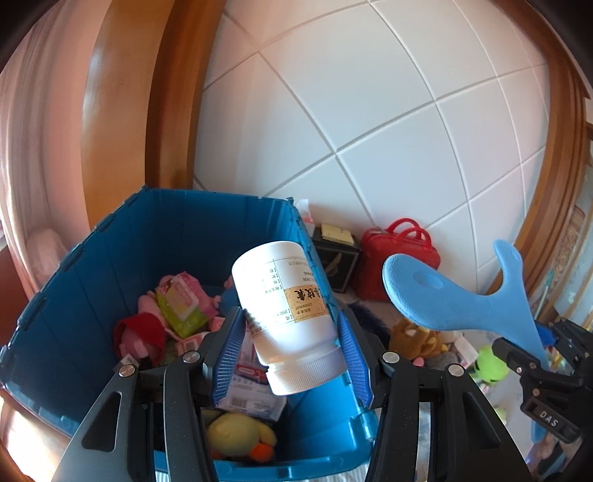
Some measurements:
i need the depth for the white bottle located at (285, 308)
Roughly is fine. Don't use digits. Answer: eleven centimetres
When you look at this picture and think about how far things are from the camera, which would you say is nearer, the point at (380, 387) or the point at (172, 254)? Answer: the point at (380, 387)
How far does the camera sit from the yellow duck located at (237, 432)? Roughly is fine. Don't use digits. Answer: twenty-three centimetres
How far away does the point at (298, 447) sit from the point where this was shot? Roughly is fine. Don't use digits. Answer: twenty-four centimetres
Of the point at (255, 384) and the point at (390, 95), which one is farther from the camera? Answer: the point at (390, 95)
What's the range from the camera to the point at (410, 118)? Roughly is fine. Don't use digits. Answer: fifty-eight centimetres
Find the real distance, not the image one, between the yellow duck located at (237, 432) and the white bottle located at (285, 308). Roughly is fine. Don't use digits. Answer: twenty-six centimetres
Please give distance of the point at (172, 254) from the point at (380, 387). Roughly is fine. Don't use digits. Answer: sixty-five centimetres
